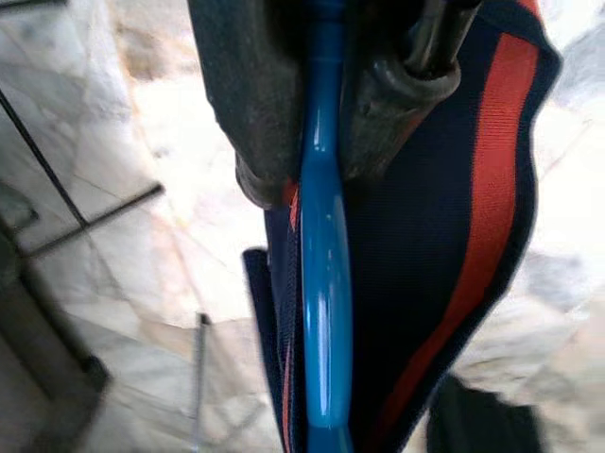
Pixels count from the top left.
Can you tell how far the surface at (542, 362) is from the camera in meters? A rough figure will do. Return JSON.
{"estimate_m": 0.87}
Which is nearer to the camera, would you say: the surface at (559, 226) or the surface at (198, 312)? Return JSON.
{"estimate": "surface at (559, 226)"}
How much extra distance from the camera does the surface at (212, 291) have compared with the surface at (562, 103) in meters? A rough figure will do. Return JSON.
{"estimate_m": 0.39}
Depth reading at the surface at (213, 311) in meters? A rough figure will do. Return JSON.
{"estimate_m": 1.04}
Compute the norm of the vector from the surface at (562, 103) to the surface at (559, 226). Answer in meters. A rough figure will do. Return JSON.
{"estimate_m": 0.23}
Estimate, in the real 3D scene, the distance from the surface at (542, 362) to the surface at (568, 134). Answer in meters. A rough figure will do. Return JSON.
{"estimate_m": 0.54}
